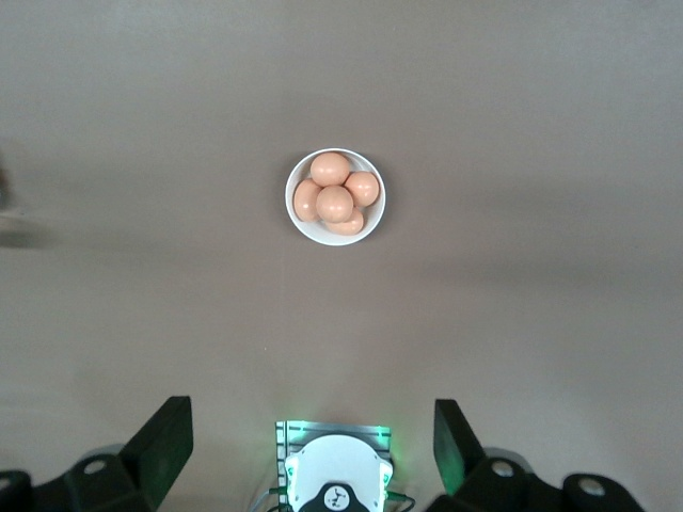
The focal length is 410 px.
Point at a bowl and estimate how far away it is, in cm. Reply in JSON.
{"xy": [316, 232], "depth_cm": 52.0}
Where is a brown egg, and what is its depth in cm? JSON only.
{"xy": [331, 170], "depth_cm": 47.7}
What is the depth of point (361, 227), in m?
0.510
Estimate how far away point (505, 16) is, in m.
0.450
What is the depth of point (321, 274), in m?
0.586
